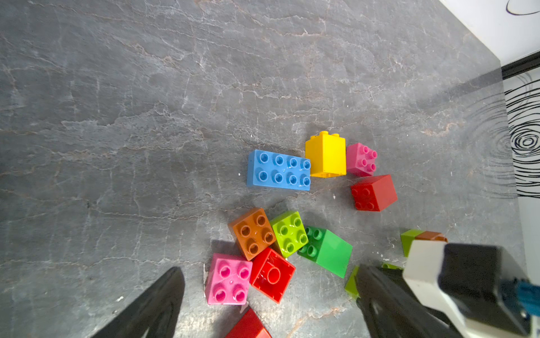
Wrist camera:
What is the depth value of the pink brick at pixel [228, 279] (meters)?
0.152 m.
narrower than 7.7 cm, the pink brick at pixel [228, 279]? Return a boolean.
True
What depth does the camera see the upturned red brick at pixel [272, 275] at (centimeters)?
17.0 cm.
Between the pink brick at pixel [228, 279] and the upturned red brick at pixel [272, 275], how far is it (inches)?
1.6 in.
